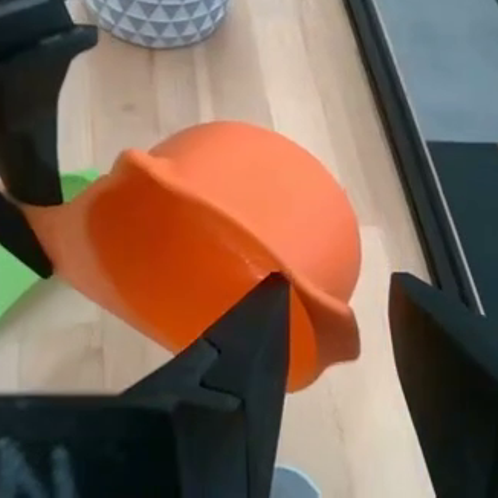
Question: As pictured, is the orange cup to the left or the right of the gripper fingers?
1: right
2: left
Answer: 2

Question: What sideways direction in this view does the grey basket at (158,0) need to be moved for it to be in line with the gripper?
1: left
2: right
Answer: 2

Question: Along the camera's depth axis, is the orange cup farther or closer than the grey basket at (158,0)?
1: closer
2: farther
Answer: 1

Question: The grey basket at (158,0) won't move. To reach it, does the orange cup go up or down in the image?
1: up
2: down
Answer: 1

